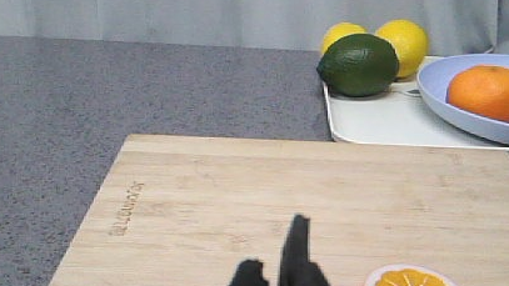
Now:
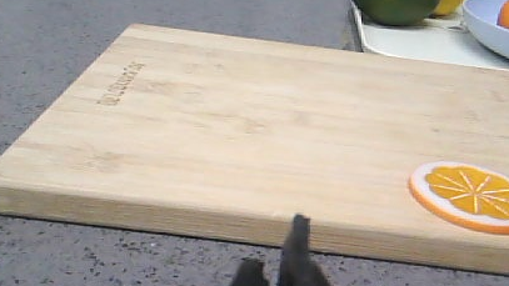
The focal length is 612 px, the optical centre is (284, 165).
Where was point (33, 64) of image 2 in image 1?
[49, 185]
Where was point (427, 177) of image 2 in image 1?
[376, 285]
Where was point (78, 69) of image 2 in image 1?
[87, 186]
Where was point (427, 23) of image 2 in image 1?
[389, 88]
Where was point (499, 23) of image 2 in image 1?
[447, 100]
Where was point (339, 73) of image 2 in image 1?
[308, 170]
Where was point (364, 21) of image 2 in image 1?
[333, 96]
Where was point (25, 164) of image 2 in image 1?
out of view
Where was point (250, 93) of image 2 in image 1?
[234, 204]
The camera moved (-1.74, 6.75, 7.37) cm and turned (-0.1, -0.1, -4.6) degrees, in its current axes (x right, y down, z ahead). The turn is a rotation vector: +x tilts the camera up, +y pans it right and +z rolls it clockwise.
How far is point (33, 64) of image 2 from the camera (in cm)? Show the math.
In image 1: (49, 185)
Lens distortion: small
With the camera's turn undone = (49, 185) rotated by (0.1, 0.1, 4.6) degrees = (49, 165)
Shift in y = 165 − 64 = 101 px
Pixels from centre = 165 − 165 = 0 px
Depth = (focal length × move down − pixels from centre × move ahead) ÷ shift = (612 × 6.75 − 0 × 7.37) ÷ 101 = (4131 − 0) ÷ 101 = 4131 ÷ 101 = 40.9 cm
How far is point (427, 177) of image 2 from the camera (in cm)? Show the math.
In image 1: (376, 285)
Lens distortion: small
With the camera's turn undone = (376, 285) rotated by (0.1, 0.1, 4.6) degrees = (367, 291)
Shift in y = 291 − 177 = 114 px
Pixels from centre = 291 − 165 = 126 px
Depth = (focal length × move down − pixels from centre × move ahead) ÷ shift = (612 × 6.75 − 126 × 7.37) ÷ 114 = (4131 − 928.62) ÷ 114 = 3202.38 ÷ 114 = 28.1 cm
